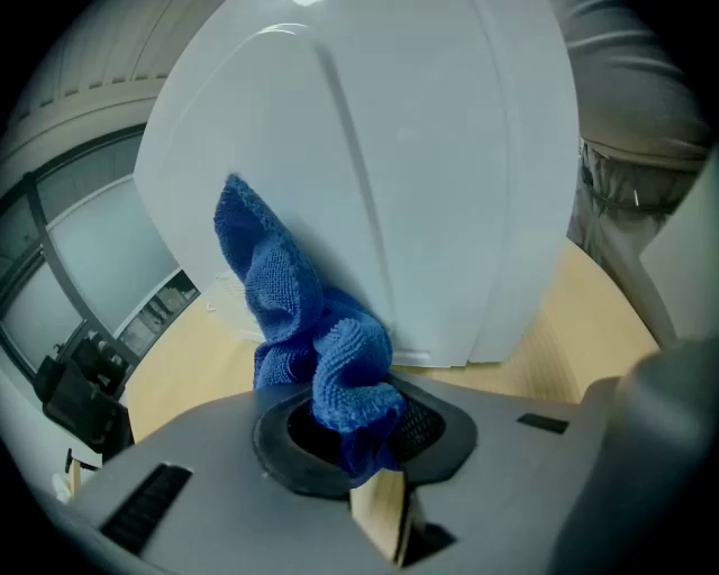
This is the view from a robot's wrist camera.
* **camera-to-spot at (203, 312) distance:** 12.0 inches.
